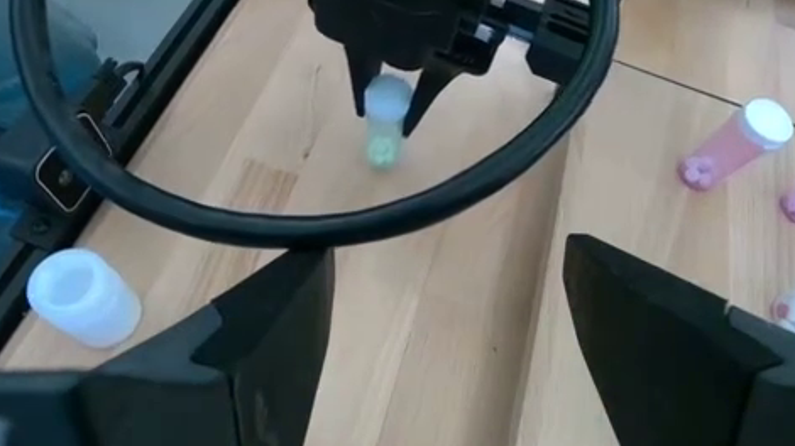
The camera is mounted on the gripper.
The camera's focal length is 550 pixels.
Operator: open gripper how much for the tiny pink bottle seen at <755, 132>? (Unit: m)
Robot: roughly 0.023 m
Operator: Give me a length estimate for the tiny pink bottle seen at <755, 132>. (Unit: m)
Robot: roughly 0.066 m
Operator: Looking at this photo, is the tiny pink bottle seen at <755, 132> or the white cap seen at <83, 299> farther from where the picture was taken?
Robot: the tiny pink bottle
